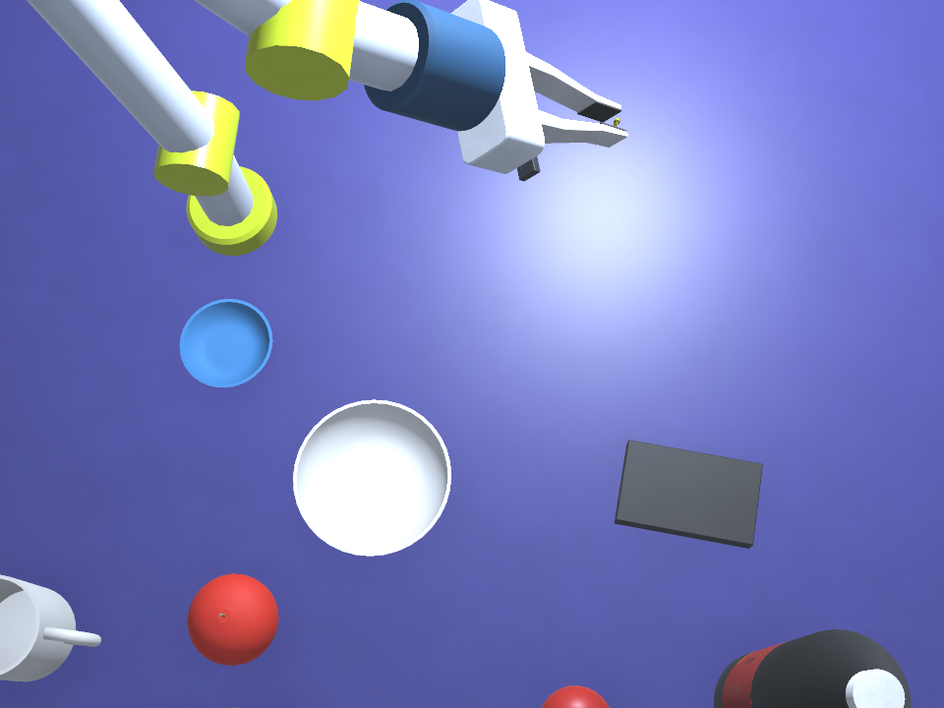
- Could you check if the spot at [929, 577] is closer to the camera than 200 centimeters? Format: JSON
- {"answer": true}
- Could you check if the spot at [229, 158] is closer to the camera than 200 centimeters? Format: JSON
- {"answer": true}
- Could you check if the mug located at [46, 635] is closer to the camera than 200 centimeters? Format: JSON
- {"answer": true}
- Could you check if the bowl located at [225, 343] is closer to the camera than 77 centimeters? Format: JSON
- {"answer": false}
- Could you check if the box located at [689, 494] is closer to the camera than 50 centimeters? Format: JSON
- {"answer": false}
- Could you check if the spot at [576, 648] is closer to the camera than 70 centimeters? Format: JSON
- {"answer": false}
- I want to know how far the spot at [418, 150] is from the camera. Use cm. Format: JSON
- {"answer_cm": 115.2}
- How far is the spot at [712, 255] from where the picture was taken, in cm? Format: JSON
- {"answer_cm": 111.2}
